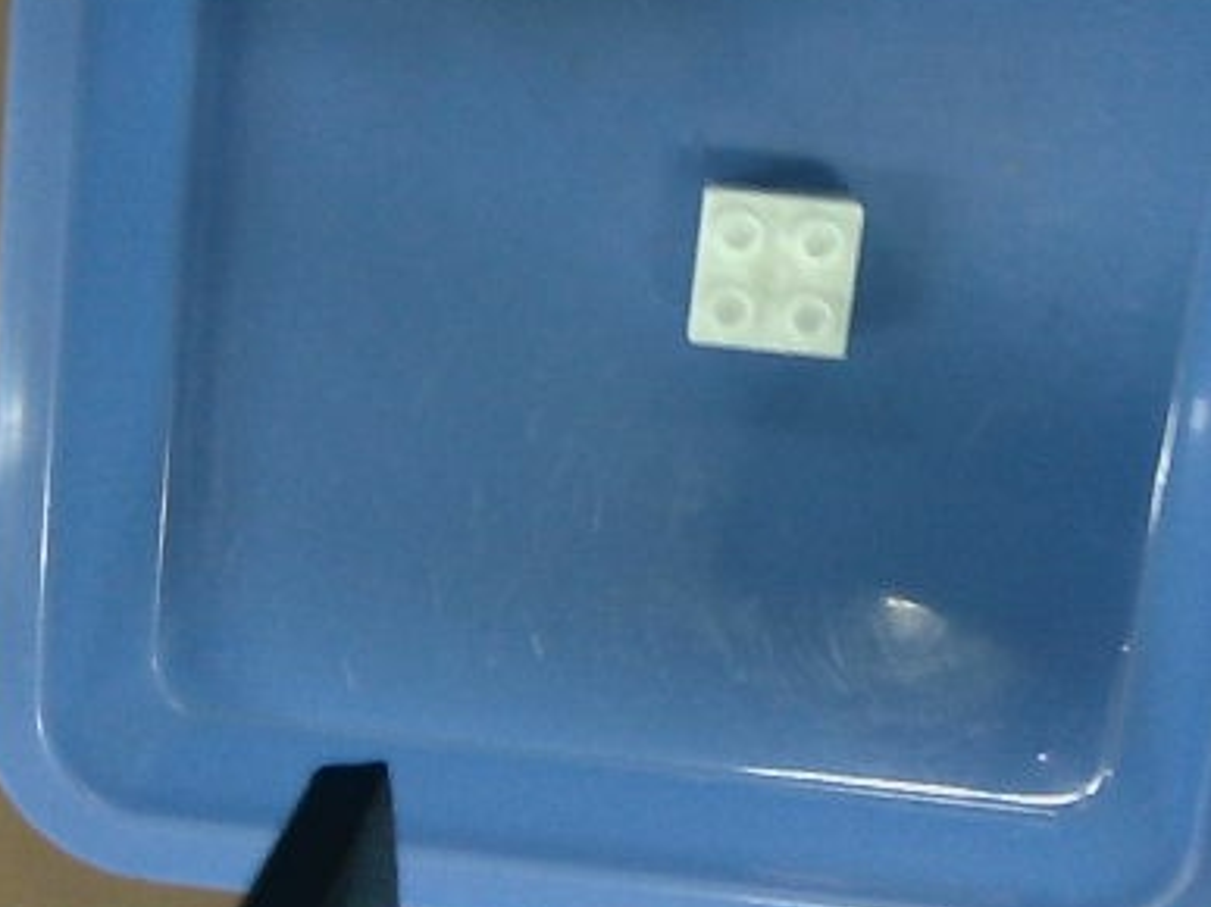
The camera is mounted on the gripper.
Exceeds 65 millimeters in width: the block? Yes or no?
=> No
